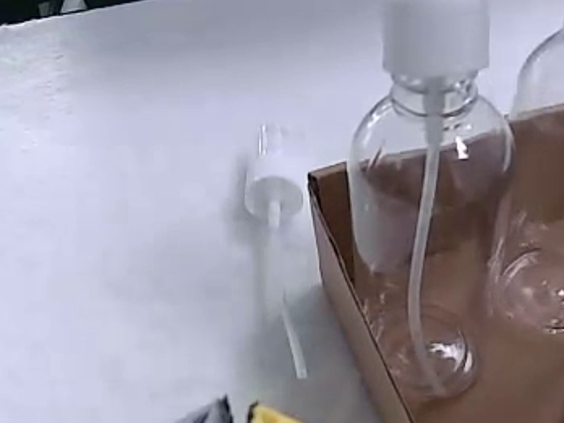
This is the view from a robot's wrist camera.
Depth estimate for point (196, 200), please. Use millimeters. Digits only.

309

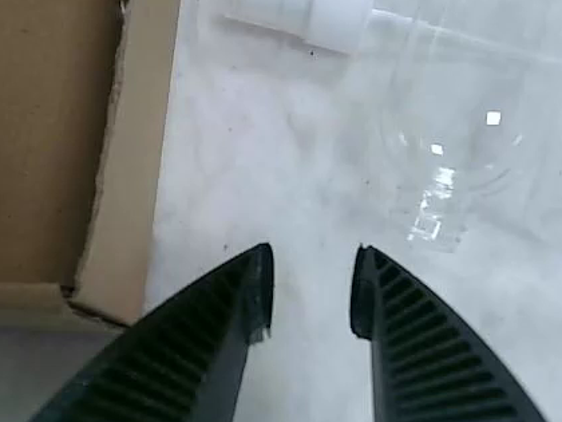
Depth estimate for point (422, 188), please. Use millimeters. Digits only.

174

